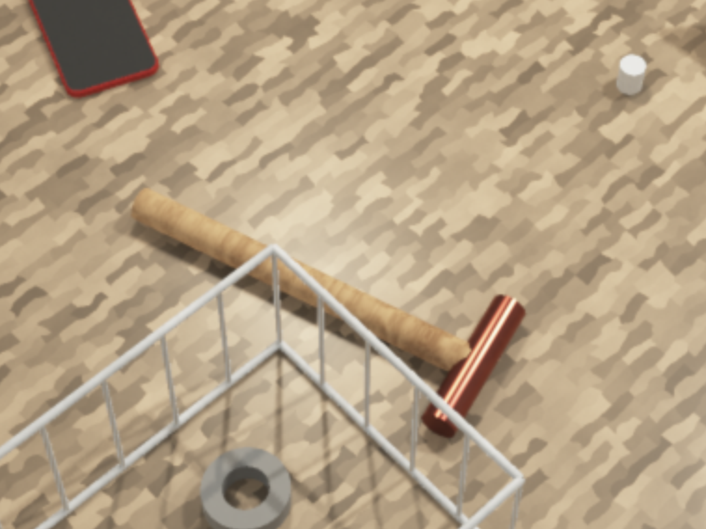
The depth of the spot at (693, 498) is four feet.
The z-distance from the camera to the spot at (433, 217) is four feet.
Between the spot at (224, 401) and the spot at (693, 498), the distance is one foot.
